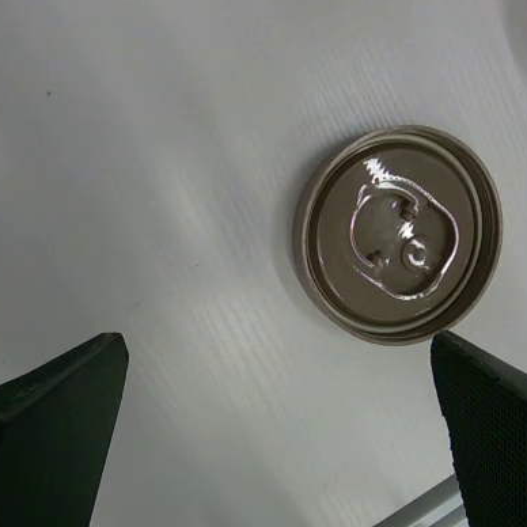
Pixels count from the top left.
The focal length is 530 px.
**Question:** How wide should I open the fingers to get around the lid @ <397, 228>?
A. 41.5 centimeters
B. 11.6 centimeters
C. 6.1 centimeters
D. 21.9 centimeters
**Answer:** B.

